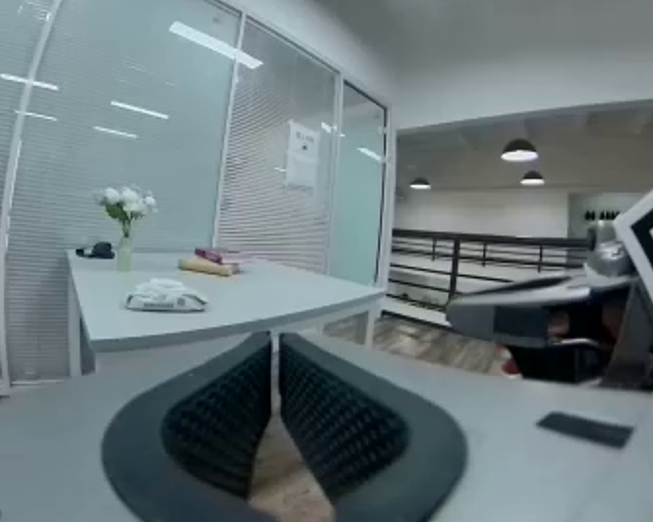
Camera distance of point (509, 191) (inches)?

~184.0 inches

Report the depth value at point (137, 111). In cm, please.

~118.6 centimeters

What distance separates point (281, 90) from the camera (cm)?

~191.7 centimeters

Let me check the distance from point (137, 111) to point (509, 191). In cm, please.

~540.9 centimeters

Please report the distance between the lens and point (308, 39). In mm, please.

~2038 millimeters

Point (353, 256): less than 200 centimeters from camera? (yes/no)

No

